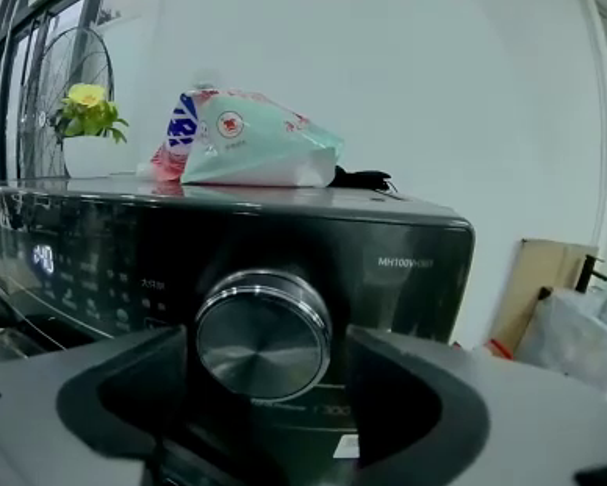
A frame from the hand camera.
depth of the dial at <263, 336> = 9.9 cm.
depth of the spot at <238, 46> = 72.3 cm.
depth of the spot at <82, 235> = 11.0 cm.
